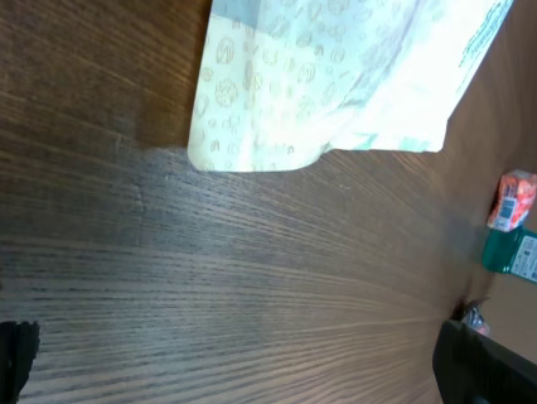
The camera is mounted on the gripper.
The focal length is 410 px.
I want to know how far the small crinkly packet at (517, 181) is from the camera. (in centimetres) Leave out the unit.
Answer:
48.8
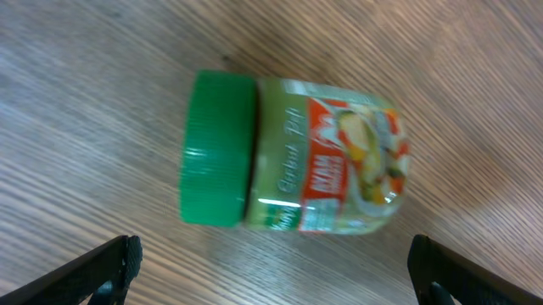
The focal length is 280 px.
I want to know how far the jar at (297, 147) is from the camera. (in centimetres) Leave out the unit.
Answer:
9.3
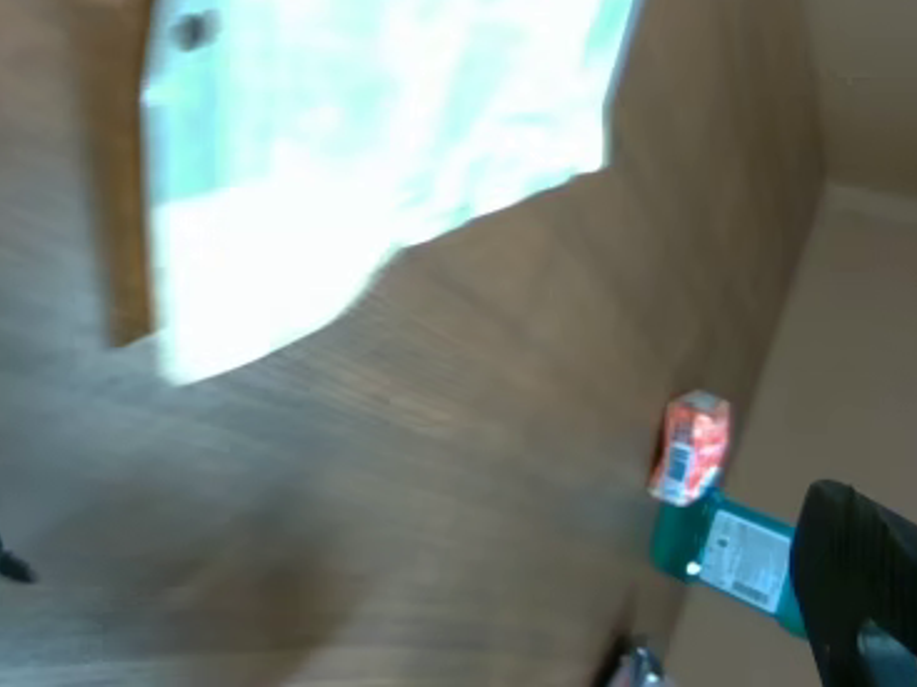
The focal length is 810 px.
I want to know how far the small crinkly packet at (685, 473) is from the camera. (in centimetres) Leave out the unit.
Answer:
54.6
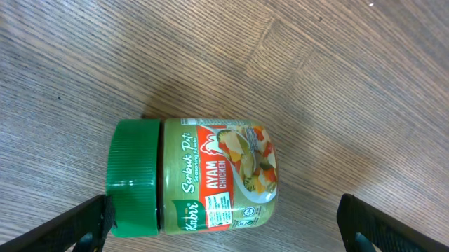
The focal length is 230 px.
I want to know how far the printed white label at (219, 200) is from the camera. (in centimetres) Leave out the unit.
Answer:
11.5
